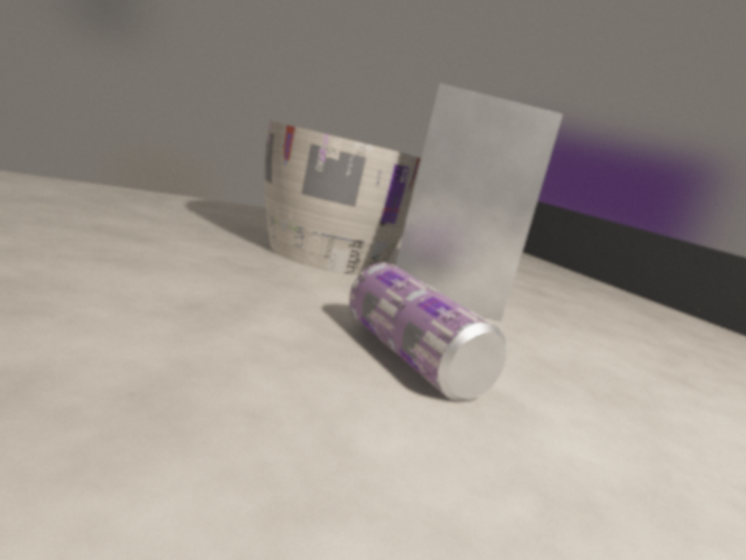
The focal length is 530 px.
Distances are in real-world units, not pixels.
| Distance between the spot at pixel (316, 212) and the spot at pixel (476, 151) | 17cm |
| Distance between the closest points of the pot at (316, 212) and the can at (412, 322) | 13cm |
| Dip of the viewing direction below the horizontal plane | 14° |
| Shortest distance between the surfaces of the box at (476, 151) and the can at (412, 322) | 9cm |
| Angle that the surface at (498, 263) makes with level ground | 90° |
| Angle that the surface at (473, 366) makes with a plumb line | 0° |
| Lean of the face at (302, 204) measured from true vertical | 11° |
